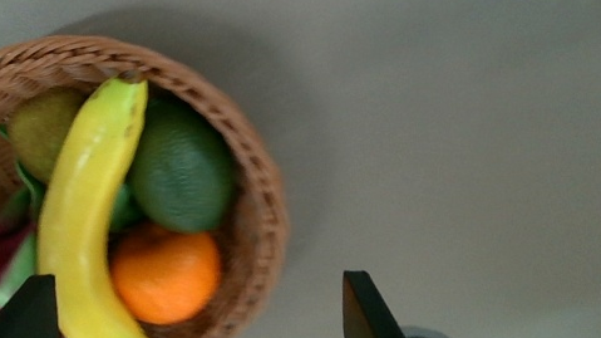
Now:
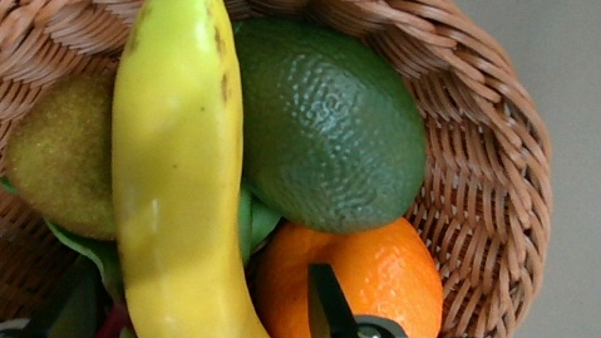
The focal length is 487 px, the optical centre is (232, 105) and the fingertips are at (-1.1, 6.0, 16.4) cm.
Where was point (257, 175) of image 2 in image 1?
[135, 179]
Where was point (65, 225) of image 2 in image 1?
[25, 165]
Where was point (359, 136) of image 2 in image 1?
[188, 180]
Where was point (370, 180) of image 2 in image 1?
[187, 205]
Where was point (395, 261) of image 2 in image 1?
[191, 257]
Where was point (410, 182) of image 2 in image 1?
[209, 214]
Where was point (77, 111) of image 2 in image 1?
[58, 109]
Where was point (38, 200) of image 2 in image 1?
[18, 146]
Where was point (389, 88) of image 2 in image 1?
[216, 163]
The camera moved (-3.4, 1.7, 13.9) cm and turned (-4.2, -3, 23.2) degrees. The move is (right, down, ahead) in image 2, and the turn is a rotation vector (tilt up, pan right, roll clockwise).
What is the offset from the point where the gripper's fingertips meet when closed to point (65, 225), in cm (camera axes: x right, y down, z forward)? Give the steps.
Same point in image 1: (25, 165)
Lens distortion: small
With the camera's turn undone = (25, 165) rotated by (4.2, 3, -23.2) degrees = (88, 198)
Parallax in y = 198 − 225 = -27 px
Pixels from centre = 198 − 105 = 93 px
Depth = (focal length × move down − pixels from centre × move ahead) / parallax = (487 × 1.7 − 93 × 13.9) / (-27) = (827.9 − 1292.7) / (-27) = -464.8 / (-27) = 17.2 cm
Right of the camera = (x − centre x) × depth / focal length = (65 − 232) × 17.2 / 487 = -5.9 cm
Down from the camera = (y − centre y) × depth / focal length = (225 − 105) × 17.2 / 487 = 4.2 cm
From the fingertips = (right, down, depth) − fingertips = (-5.9, 4.2, 17.2) − (-1.1, 6.0, 16.4) = (-4.8, -1.8, 0.8) cm
Is that point where the fingertips would close? maybe
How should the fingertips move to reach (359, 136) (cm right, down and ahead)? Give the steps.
Same point in image 1: (188, 180)
Lens distortion: small
With the camera's turn undone = (188, 180) rotated by (4.2, 3, -23.2) degrees = (239, 151)
Parallax in x = 239 − 359 = -120 px
Pixels from centre = 239 − 232 = 7 px
Depth = (focal length × move right − pixels from centre × move ahead) / parallax = (487 × (-3.4) − 7 × 13.9) / (-120) = (-1655.8 − 97.3) / (-120) = -1753.1 / (-120) = 14.6 cm
Right of the camera = (x − centre x) × depth / focal length = (359 − 232) × 14.6 / 487 = 3.8 cm
Down from the camera = (y − centre y) × depth / focal length = (136 − 105) × 14.6 / 487 = 0.9 cm
From the fingertips = (right, down, depth) − fingertips = (3.8, 0.9, 14.6) − (-1.1, 6.0, 16.4) = (4.9, -5.1, -1.8) cm
Is that point where the fingertips would close? no
